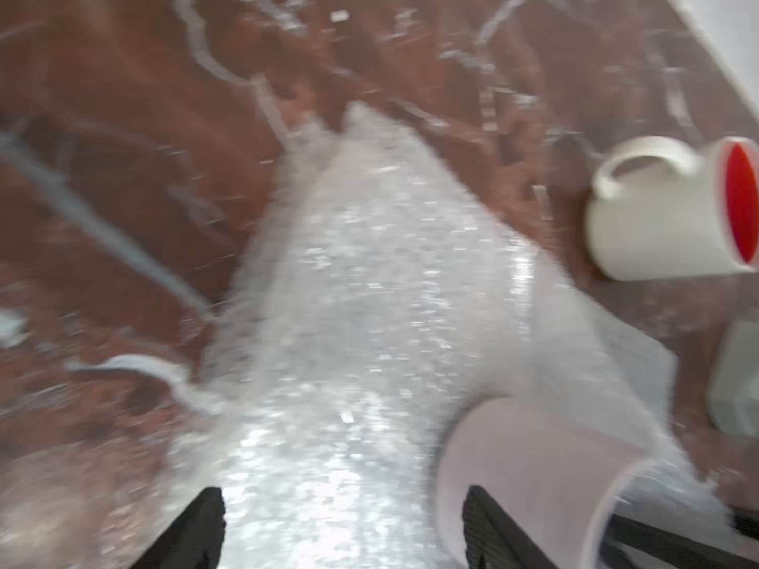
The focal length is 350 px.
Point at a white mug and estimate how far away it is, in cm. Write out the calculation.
Pixel: (684, 216)
Endpoints: (676, 140), (685, 276)
Span in the image = √((685 - 676)² + (276 - 140)²) = 136 px
Physical span ≈ 8.9 cm
Depth = focal length · physical span / span in the image = 350 · 8.9 / 136 = 22.9 cm
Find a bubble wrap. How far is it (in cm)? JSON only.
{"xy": [398, 312], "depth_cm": 21.0}
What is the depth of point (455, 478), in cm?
20.0
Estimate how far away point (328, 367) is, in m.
0.190
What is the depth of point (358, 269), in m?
0.200
